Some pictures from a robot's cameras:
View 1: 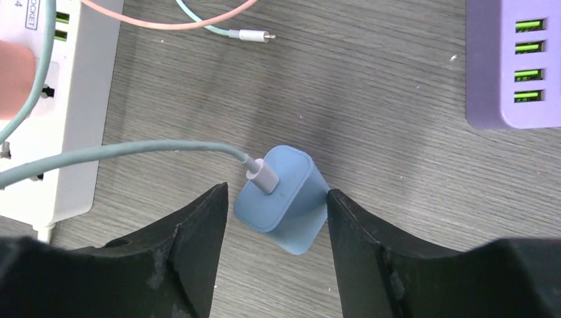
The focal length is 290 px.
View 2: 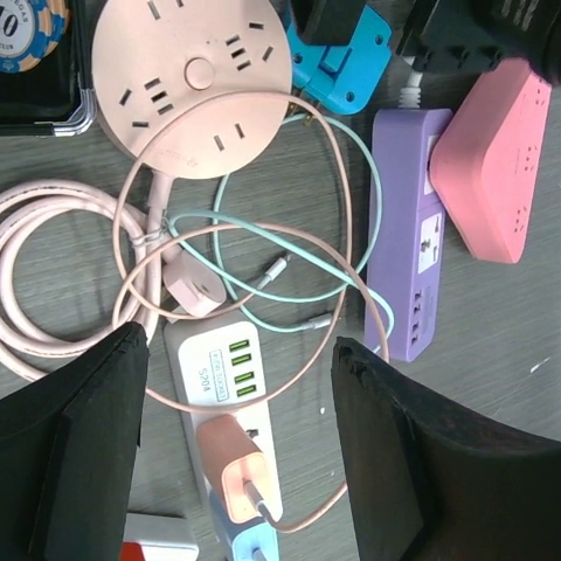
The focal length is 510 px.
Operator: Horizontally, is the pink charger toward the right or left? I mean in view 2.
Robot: Right
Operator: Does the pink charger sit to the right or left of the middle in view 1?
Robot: Left
